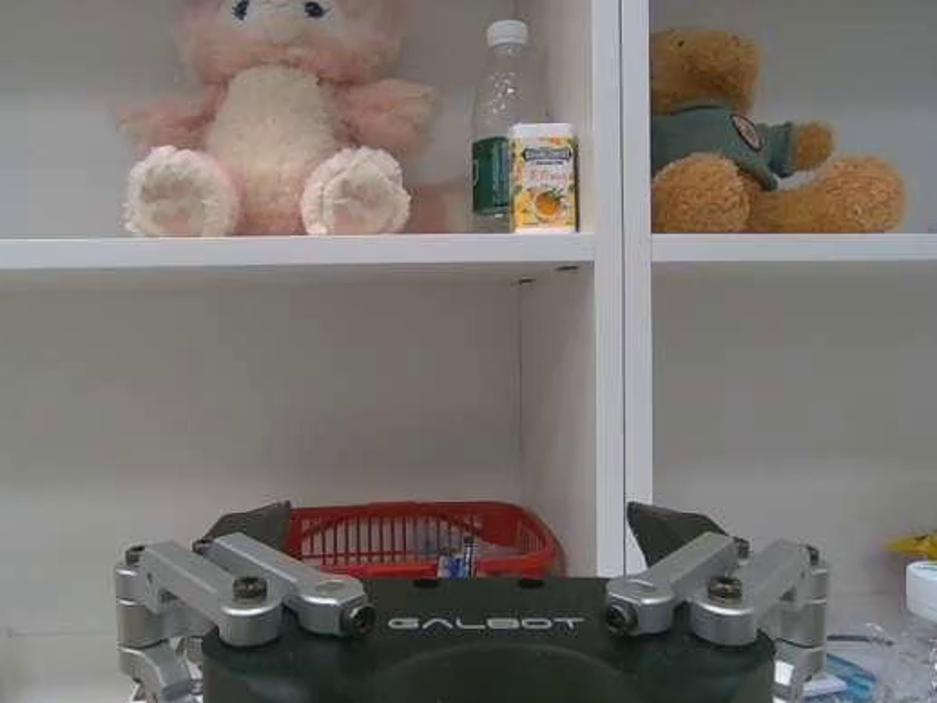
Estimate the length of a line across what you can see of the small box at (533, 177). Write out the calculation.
Physical size ≈ 4.3 cm
Edge pixels: (511, 177), (575, 177)
Apparent size = 575 − 511 = 64 px
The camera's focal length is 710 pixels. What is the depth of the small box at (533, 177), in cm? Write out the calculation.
Distance = focal length × physical size ÷ apparent size = 710 × 4.3 ÷ 64 = 47.7 cm
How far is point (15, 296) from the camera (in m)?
0.660
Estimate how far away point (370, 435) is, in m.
0.689
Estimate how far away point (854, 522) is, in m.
0.734
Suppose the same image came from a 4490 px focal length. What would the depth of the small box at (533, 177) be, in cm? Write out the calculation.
Distance = focal length × physical size ÷ apparent size = 4490 × 4.3 ÷ 64 = 301.7 cm
